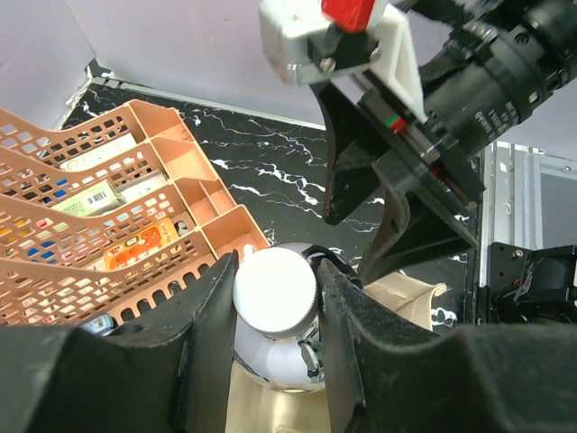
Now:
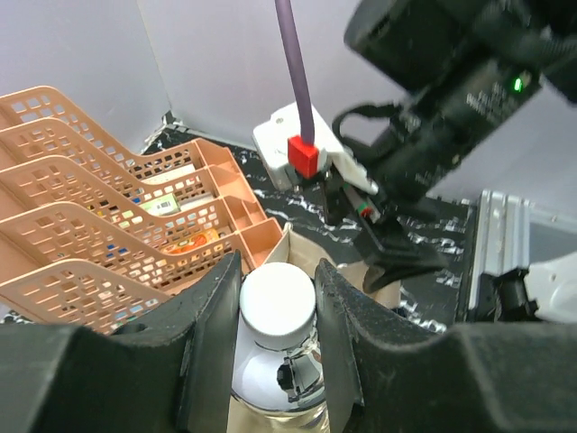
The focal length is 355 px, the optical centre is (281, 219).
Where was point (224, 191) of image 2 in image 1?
[176, 169]
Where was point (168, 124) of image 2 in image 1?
[94, 78]
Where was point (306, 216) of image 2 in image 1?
[281, 190]
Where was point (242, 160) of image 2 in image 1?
[194, 121]
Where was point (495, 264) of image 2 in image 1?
[505, 230]
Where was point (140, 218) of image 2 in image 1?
[64, 224]
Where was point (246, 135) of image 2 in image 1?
[197, 86]
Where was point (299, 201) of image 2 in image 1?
[272, 170]
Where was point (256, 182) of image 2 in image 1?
[215, 150]
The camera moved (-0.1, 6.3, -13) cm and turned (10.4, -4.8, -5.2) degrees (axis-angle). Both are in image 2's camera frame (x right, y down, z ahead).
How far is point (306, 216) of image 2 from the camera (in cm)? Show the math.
Same point in image 1: (281, 190)
Lens distortion: small
Without the rotation = (281, 190) rotated by (-10.4, 4.8, 5.2) degrees = (311, 256)
Disparity in y = 256 - 216 = 40 px
Pixels from centre = 256 - 219 = 37 px
Depth = (focal length * move down - pixels from centre * move ahead) / disparity = (355 * 6.3 - 37 * (-13)) / 40 = (2236.5 - (-481)) / 40 = 2717.5 / 40 = 67.9 cm
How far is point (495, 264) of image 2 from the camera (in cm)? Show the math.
Same point in image 1: (505, 230)
Lens distortion: small
Without the rotation = (505, 230) rotated by (-10.4, 4.8, 5.2) degrees = (551, 322)
Disparity in y = 322 - 264 = 58 px
Pixels from centre = 322 - 219 = 103 px
Depth = (focal length * move down - pixels from centre * move ahead) / disparity = (355 * 6.3 - 103 * (-13)) / 58 = (2236.5 - (-1339)) / 58 = 3575.5 / 58 = 61.6 cm
